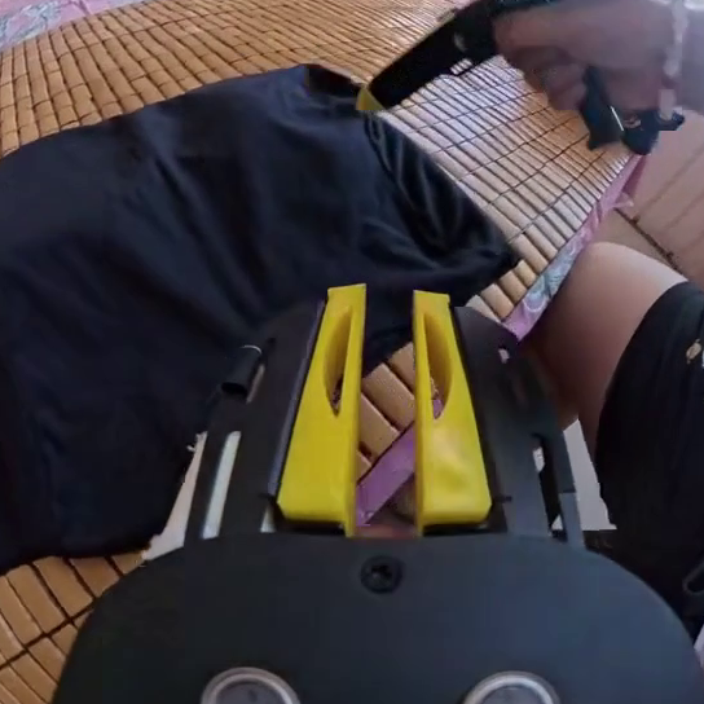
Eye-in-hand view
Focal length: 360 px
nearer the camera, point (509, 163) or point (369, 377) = point (369, 377)
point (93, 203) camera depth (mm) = 204
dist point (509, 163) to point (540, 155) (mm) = 70
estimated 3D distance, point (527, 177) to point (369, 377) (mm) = 294
